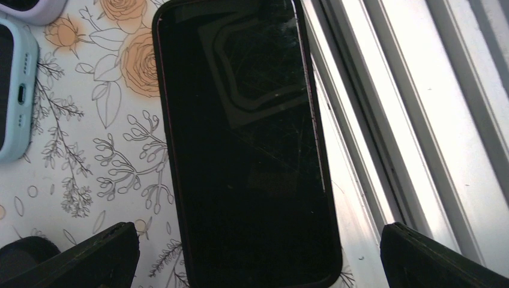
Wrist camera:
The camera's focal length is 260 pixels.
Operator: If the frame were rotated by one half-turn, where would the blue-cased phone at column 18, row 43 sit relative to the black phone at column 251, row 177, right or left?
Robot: right
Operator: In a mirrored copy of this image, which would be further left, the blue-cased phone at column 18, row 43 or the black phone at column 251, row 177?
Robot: the black phone
